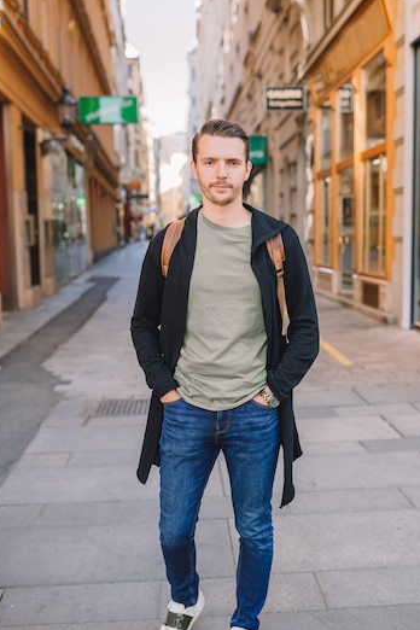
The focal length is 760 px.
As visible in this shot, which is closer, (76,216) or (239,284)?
(239,284)

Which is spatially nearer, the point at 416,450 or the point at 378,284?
the point at 416,450

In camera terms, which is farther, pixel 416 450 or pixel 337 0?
pixel 337 0

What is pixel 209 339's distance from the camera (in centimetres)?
261

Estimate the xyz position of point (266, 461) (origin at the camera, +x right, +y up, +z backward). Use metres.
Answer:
(0.20, -0.52, -2.68)

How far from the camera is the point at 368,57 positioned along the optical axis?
1268 centimetres

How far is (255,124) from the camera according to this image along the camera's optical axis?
27.5 metres

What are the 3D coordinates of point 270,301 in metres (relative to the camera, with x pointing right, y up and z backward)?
(0.21, 0.05, -2.60)

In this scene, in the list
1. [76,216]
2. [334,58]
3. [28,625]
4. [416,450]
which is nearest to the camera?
[28,625]

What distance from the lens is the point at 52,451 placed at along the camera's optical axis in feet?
17.9

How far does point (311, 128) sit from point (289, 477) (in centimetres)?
1545

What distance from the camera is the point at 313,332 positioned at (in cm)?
266

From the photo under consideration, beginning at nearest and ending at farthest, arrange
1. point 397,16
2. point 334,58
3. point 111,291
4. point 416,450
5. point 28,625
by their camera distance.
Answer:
1. point 28,625
2. point 416,450
3. point 397,16
4. point 334,58
5. point 111,291

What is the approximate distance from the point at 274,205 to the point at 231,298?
21845mm

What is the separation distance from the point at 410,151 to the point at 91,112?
11773 millimetres

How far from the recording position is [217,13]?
47106mm

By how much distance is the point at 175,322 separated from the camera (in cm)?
265

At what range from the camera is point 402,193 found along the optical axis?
11085mm

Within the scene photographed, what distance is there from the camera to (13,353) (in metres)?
9.87

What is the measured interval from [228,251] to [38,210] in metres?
14.6

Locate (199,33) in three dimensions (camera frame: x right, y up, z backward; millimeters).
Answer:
(-1002, 27780, -75948)

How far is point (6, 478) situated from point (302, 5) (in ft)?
47.3

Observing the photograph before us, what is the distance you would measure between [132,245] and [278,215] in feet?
131
